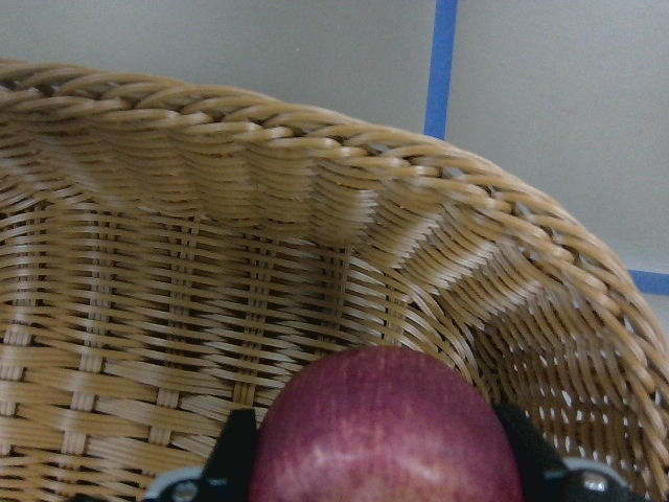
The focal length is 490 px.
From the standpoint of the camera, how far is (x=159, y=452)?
19.7 cm

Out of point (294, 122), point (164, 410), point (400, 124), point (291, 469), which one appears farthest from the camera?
point (400, 124)

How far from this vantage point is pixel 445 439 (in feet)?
0.400

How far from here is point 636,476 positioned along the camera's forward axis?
15.7cm

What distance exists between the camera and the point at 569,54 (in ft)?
0.749

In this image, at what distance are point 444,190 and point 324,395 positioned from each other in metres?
0.073

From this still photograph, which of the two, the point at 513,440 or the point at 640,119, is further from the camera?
the point at 640,119

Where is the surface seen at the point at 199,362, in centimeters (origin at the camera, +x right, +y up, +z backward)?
(-5.7, -4.6, -20.0)

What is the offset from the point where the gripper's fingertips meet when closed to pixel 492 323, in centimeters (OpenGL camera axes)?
(5.1, 2.8, -3.7)

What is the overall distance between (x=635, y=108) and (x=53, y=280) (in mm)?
270

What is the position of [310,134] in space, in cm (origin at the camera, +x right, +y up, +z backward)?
(-0.8, 3.6, -15.1)

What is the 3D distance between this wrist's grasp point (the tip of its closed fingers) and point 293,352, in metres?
0.054

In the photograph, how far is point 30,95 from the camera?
5.87 inches

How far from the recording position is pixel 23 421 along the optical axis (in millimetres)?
195

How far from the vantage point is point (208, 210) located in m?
0.197

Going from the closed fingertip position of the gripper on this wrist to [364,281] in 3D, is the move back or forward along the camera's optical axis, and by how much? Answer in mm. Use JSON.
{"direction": "forward", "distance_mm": 45}

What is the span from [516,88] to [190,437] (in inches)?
8.31

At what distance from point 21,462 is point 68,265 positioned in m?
0.082

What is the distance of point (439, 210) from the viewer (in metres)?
0.167

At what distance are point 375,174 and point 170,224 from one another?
9.4cm

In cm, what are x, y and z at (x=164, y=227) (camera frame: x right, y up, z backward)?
(-7.2, 1.0, -20.4)

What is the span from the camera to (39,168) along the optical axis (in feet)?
0.593

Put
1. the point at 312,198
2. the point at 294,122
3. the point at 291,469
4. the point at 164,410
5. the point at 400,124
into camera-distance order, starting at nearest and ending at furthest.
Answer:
1. the point at 291,469
2. the point at 294,122
3. the point at 312,198
4. the point at 164,410
5. the point at 400,124

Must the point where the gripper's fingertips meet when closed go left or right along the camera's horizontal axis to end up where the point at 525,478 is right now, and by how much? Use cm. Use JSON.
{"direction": "right", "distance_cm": 4.0}

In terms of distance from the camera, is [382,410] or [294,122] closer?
[382,410]

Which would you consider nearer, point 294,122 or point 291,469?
point 291,469

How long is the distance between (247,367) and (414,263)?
81 millimetres
